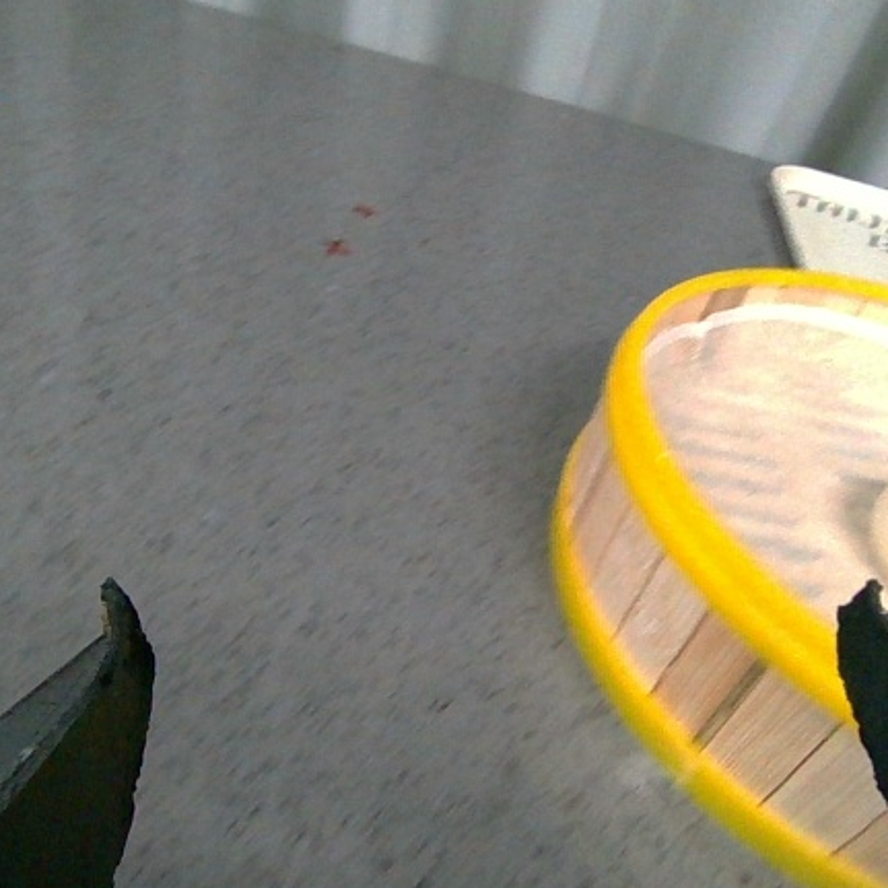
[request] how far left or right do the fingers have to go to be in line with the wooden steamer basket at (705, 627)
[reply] Best guess: 6 cm to the right.
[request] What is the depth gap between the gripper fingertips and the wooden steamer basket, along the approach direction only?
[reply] Roughly 7 cm.
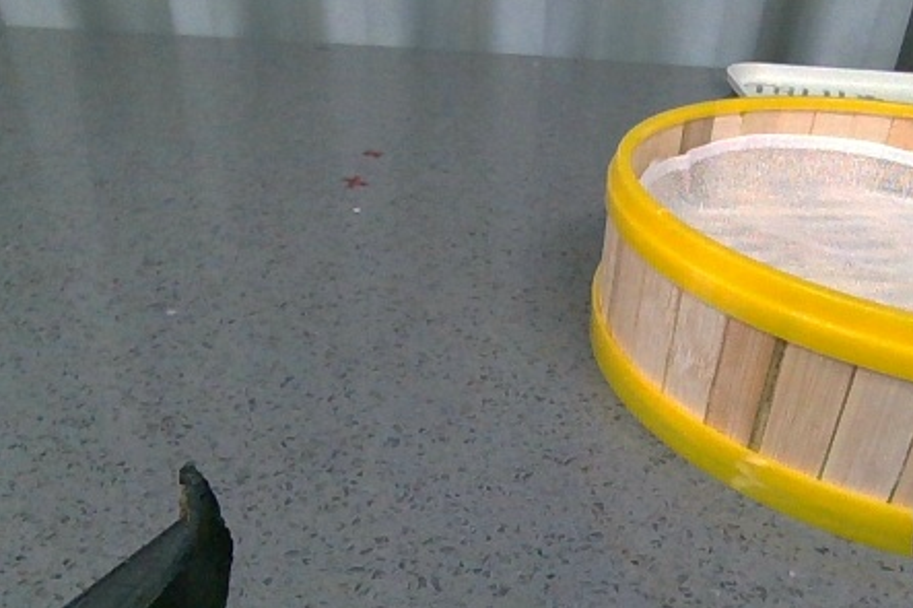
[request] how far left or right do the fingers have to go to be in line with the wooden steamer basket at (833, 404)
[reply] Best guess: 8 cm to the right.
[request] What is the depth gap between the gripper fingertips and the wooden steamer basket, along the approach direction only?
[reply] Roughly 10 cm.
